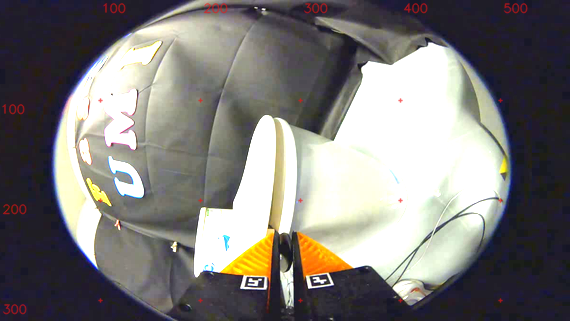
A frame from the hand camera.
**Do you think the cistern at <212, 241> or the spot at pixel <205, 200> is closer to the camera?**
the cistern at <212, 241>

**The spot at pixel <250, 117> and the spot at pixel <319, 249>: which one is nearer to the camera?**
the spot at pixel <319, 249>

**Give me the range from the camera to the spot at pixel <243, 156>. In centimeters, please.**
roughly 76.4 centimeters

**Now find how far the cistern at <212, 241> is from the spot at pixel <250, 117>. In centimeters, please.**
roughly 59.7 centimeters

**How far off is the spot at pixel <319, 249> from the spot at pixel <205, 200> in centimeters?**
roughly 92.9 centimeters

